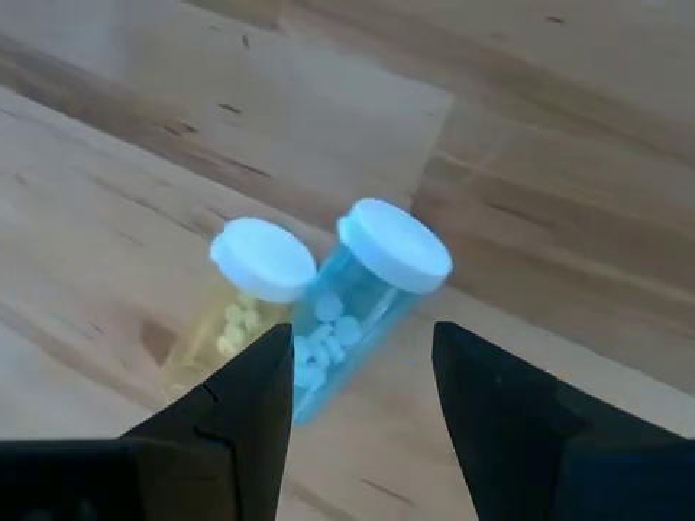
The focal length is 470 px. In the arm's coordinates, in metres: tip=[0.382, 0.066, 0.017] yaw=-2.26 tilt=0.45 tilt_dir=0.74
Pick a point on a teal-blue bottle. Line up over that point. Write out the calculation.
Teal-blue bottle: pixel (352, 313)
Spot straight below the gripper: (392, 316)
Error right in the picture ≈ -0.010 m
Error up in the picture ≈ 0.000 m
Picture right, in the arm's axes = (cos(yaw), sin(yaw)) = (cos(-2.26), sin(-2.26)) = (-0.636, -0.772)
Picture up, in the arm's axes = (-sin(yaw), cos(yaw)) = (0.772, -0.636)
Move = error right × picture right + error up × picture up = -0.010 × (-0.636, -0.772) + 0.000 × (0.772, -0.636) = (0.006, 0.008) m
New position = tip + move = (0.382, 0.066) + (0.006, 0.008) = (0.388, 0.074) m
Distance to move = √(0.006² + 0.008²) = 0.010 m
Lined up before the move (within 0.02 m)? 0.010 < 0.02, so yes
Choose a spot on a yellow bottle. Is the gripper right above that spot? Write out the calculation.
Yellow bottle: pixel (233, 313)
Spot straight below the gripper: (392, 316)
Error right in the picture ≈ -0.052 m
Error up in the picture ≈ -0.009 m
Picture right, in the arm's axes = (cos(yaw), sin(yaw)) = (cos(-2.26), sin(-2.26)) = (-0.636, -0.772)
Picture up, in the arm's axes = (-sin(yaw), cos(yaw)) = (0.772, -0.636)
Move = error right × picture right + error up × picture up = -0.052 × (-0.636, -0.772) + (-0.009) × (0.772, -0.636) = (0.026, 0.046) m
New position = tip + move = (0.382, 0.066) + (0.026, 0.046) = (0.408, 0.112) m
Distance to move = √(0.026² + 0.046²) = 0.053 m
Lined up (within 0.02 m)? 0.053 ≥ 0.02, so no
